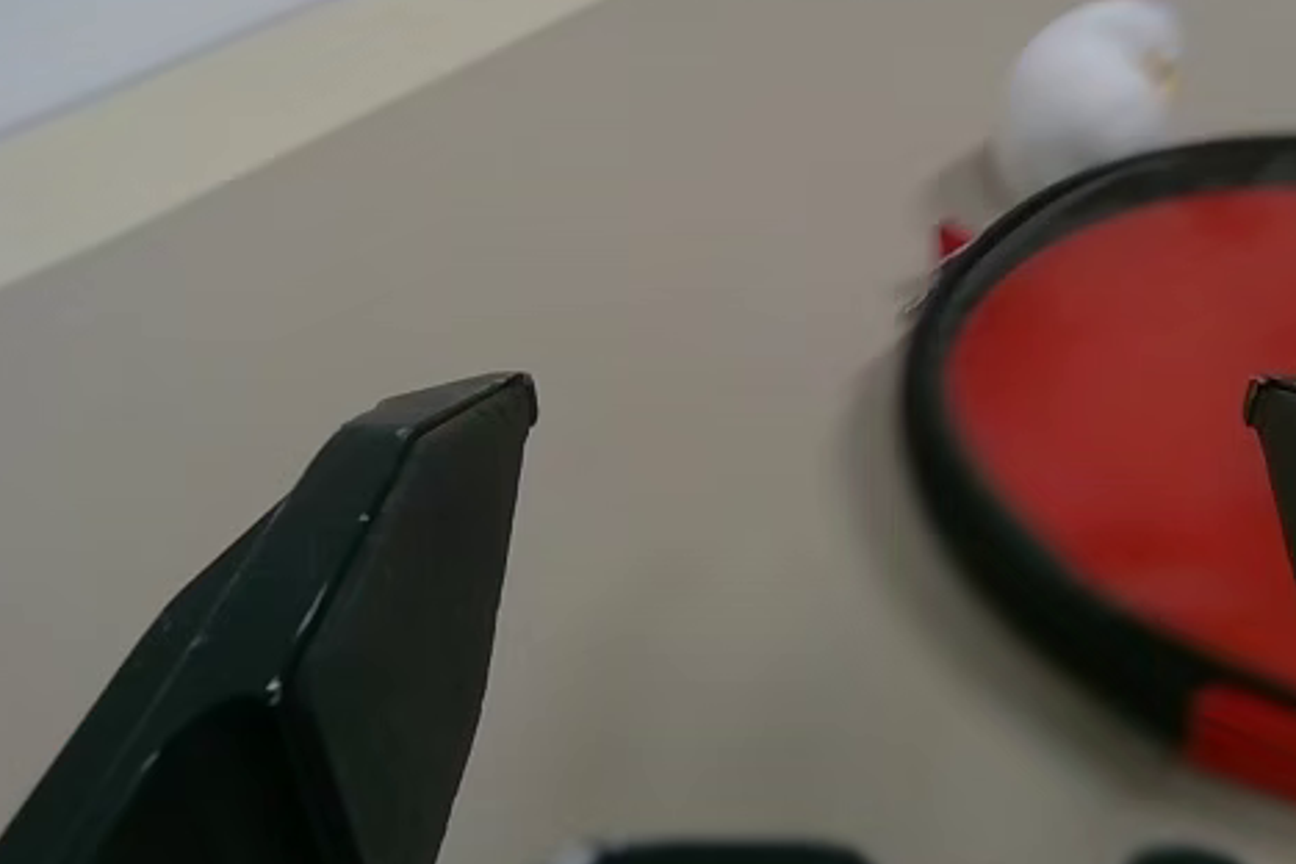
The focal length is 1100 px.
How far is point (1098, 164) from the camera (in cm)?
29.1
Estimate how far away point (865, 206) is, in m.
0.349
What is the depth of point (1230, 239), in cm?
27.0
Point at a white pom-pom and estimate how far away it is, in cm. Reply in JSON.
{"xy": [1092, 78], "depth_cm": 29.3}
